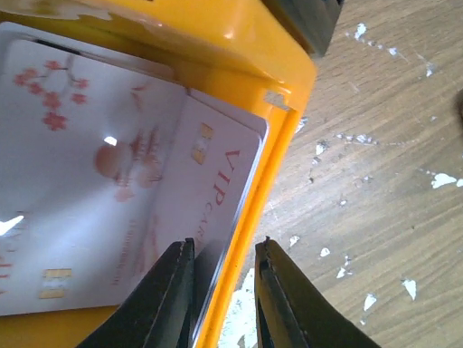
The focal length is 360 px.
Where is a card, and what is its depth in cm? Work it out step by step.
Position in the image: (77, 140)
Endpoints: (47, 309), (92, 60)
Span in the image = √((92 - 47)² + (309 - 60)²) = 253 px
Real span ≈ 8.2 cm
Distance = focal length × real span / span in the image = 360 × 8.2 / 253 = 11.7 cm
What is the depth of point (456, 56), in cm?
15.7
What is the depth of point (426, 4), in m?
0.148
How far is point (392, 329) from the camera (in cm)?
18.7
